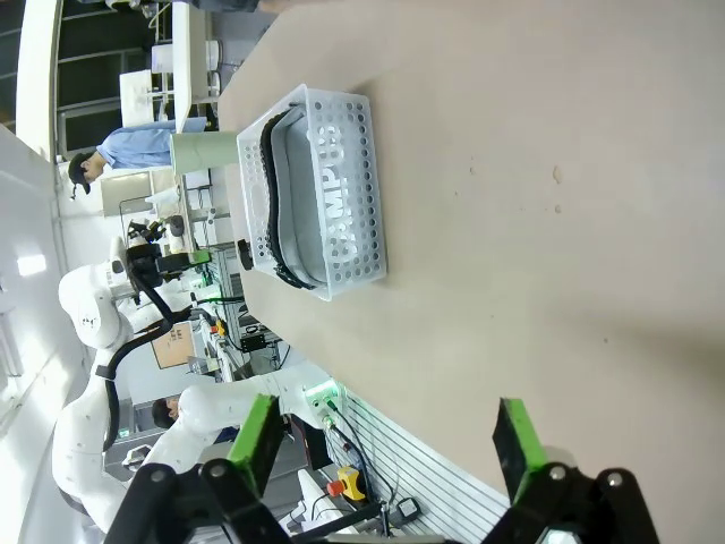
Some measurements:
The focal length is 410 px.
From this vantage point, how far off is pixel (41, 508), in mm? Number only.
1891

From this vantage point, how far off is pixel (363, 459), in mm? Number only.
938

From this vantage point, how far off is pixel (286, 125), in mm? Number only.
407

